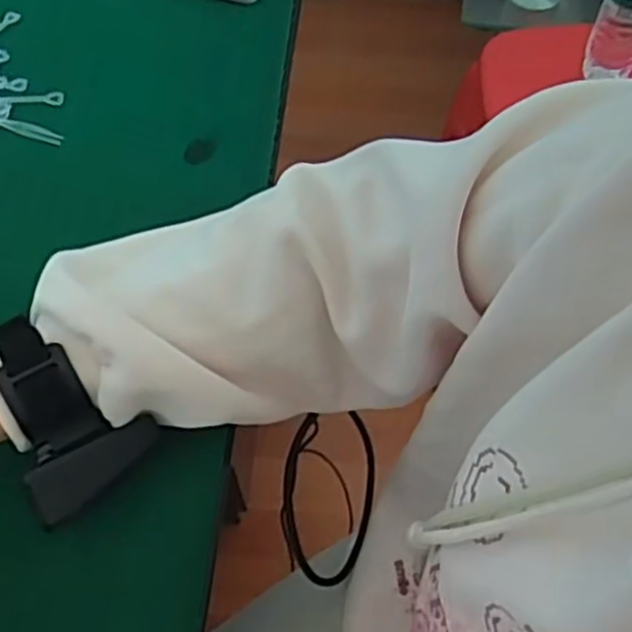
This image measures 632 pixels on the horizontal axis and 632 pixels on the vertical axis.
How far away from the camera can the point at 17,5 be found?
64.9cm

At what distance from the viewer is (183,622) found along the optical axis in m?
0.404

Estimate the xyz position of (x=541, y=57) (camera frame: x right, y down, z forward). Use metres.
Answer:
(0.293, -0.337, 1.015)

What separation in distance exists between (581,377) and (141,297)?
0.729 feet

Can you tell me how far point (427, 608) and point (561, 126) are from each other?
0.230 meters

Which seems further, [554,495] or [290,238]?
[290,238]

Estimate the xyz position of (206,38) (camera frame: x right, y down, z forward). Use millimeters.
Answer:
(-89, -226, 634)

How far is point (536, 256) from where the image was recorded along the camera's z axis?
1.031 ft

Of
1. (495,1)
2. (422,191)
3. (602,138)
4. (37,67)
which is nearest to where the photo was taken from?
(602,138)

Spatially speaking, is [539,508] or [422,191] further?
[422,191]

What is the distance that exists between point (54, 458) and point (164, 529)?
6.8 centimetres

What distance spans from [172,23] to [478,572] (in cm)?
50.1

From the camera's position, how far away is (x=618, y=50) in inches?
35.76

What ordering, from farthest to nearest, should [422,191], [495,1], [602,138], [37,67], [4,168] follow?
[495,1] > [37,67] > [4,168] > [422,191] > [602,138]

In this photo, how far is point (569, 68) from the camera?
1.022 meters

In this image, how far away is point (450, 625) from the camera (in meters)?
0.339

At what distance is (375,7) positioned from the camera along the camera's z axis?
1.643 metres

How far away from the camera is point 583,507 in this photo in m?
0.266

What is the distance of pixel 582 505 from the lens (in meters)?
0.268

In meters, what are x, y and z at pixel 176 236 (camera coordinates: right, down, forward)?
(-0.083, -0.047, 0.463)

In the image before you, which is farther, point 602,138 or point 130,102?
point 130,102

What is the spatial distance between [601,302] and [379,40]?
1.386m

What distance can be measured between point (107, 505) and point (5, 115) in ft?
1.006
